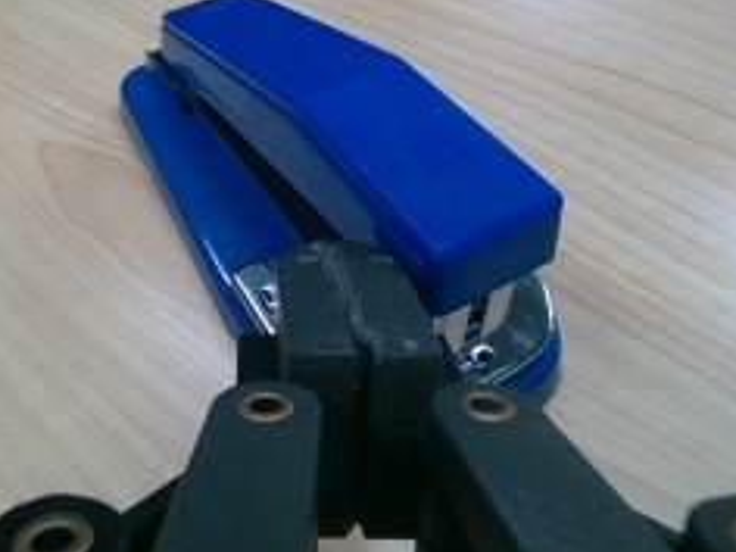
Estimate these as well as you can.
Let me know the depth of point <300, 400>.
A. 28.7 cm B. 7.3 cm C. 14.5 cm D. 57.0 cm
B. 7.3 cm
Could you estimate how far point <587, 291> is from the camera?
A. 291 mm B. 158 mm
B. 158 mm
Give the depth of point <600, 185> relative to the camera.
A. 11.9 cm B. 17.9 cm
B. 17.9 cm
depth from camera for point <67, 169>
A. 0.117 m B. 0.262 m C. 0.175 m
C. 0.175 m
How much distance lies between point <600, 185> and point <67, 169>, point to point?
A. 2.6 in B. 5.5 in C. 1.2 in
B. 5.5 in
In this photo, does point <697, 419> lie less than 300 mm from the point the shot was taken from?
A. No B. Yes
B. Yes
